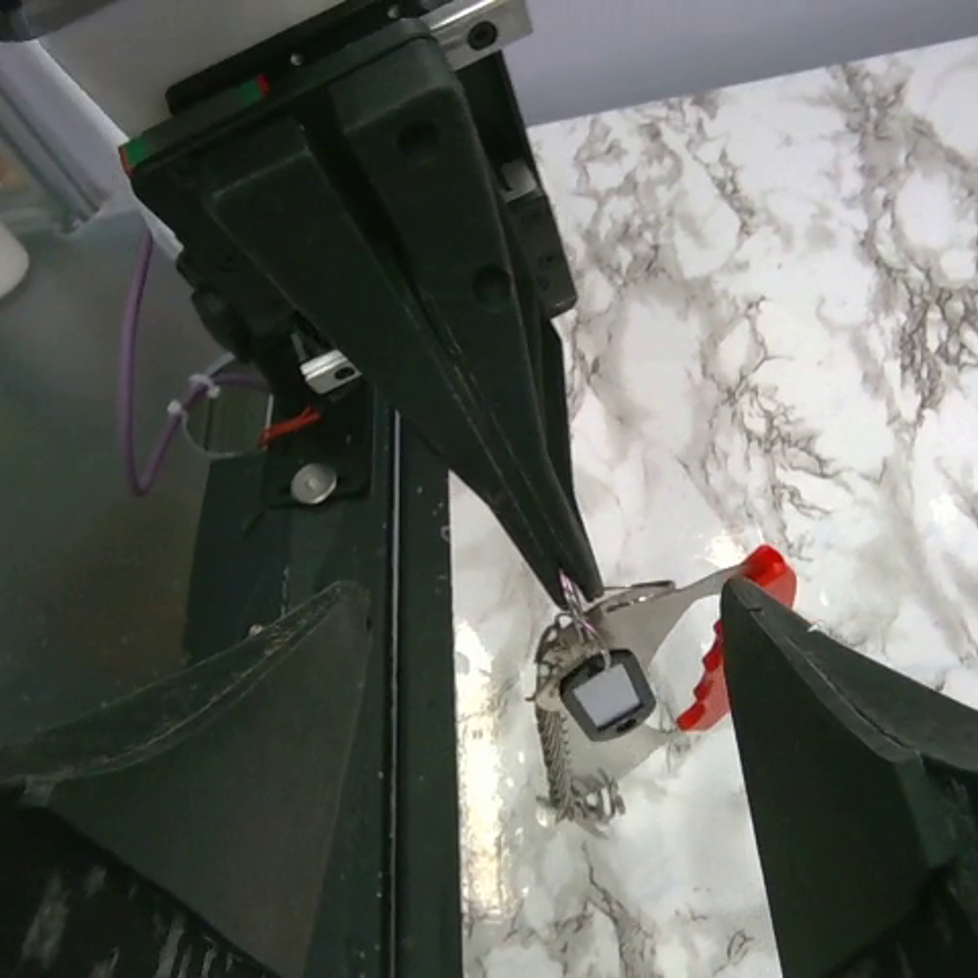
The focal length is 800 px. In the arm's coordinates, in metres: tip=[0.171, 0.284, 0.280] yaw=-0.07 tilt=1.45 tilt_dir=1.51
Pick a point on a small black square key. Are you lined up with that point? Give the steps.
Small black square key: at (604, 693)
Spot straight below the gripper: (582, 703)
Offset right in the image ≈ 0.005 m
Offset up in the image ≈ 0.002 m
Image right, in the arm's axes = (cos(yaw), sin(yaw)) = (cos(-0.07), sin(-0.07)) = (0.998, -0.070)
Image up, in the arm's axes = (-sin(yaw), cos(yaw)) = (0.070, 0.998)
Move = offset right × image right + offset up × image up = 0.005 × (0.998, -0.070) + 0.002 × (0.070, 0.998) = (0.005, 0.002) m
New position = tip + move = (0.171, 0.284) + (0.005, 0.002) = (0.176, 0.286) m
Distance to move = √(0.005² + 0.002²) = 0.005 m
Lined up (within 0.02 m)? 0.005 < 0.02, so yes
